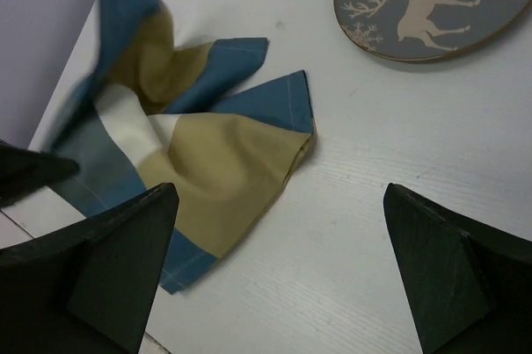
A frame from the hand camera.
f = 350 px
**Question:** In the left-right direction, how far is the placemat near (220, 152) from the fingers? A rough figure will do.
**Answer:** For the placemat near (220, 152): 7 cm left.

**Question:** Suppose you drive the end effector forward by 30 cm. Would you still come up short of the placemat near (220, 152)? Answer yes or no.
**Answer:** No.

